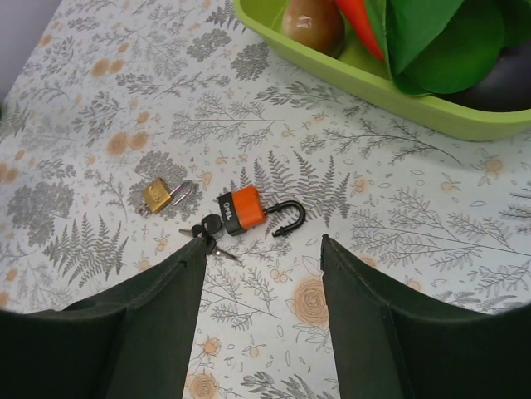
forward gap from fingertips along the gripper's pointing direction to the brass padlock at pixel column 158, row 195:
18.6 centimeters.
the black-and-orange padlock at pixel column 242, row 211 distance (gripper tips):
19.5 centimeters.
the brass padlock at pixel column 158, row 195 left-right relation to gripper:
Left.
